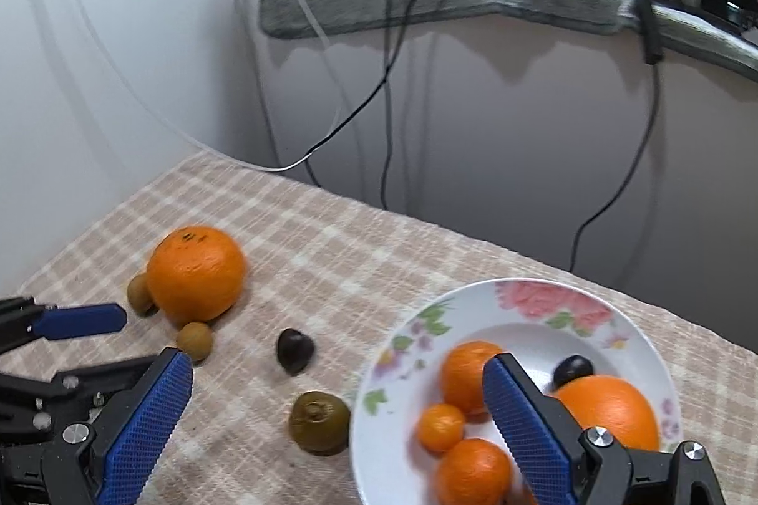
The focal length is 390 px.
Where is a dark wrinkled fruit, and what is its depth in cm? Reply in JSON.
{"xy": [295, 349], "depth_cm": 22.1}
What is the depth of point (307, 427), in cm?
17.8
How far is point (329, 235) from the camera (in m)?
0.314
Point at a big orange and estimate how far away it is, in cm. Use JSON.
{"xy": [194, 275], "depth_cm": 23.9}
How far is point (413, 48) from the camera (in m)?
0.366
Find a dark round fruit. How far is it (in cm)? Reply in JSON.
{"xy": [576, 366], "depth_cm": 17.4}
